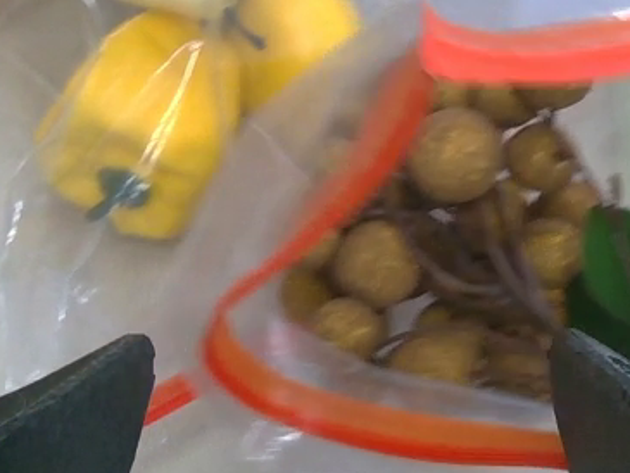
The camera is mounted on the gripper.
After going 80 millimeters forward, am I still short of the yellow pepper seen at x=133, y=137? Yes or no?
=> yes
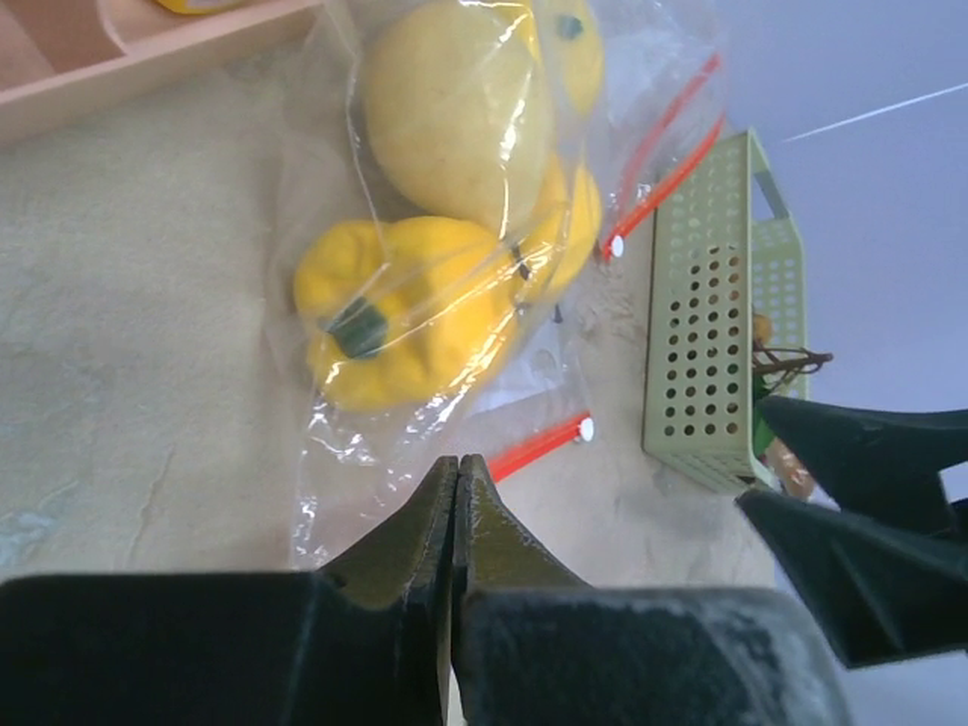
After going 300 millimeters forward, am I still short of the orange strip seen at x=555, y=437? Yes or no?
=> no
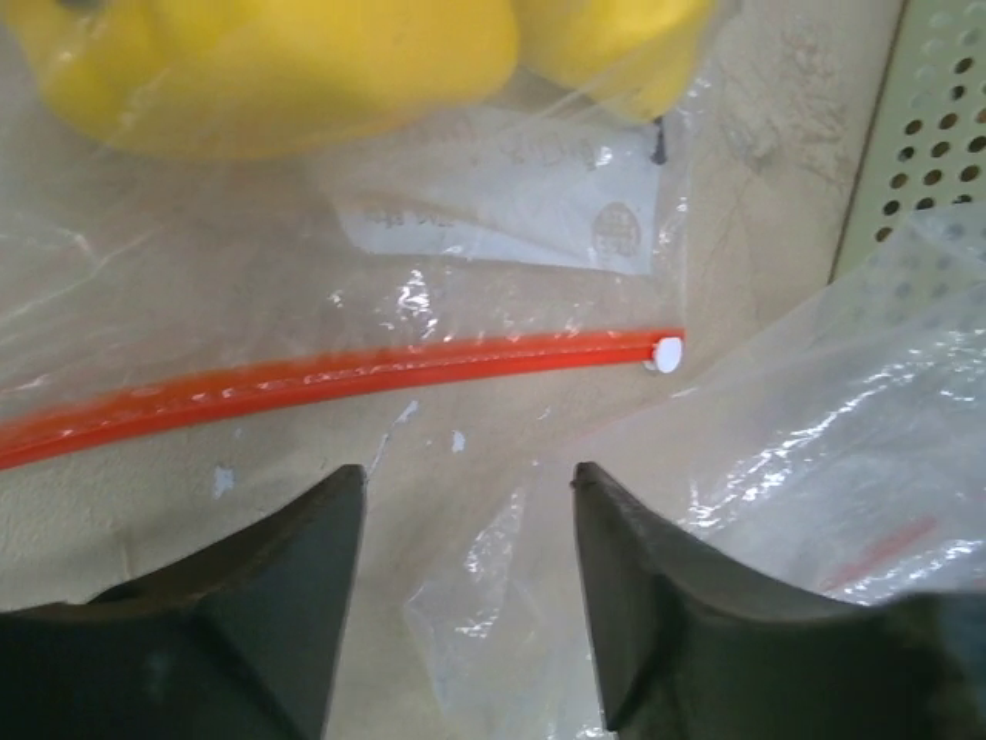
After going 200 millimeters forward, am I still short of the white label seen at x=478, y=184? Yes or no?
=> no
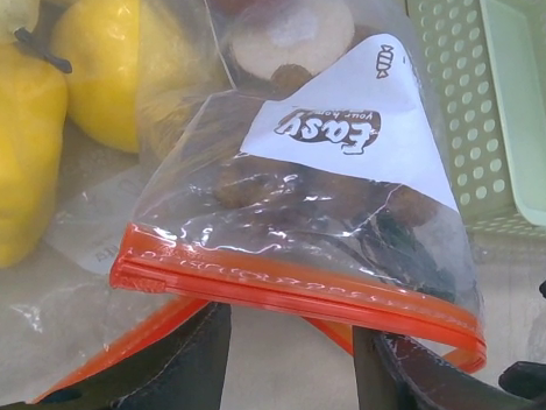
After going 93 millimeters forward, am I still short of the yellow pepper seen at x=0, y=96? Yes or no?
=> no
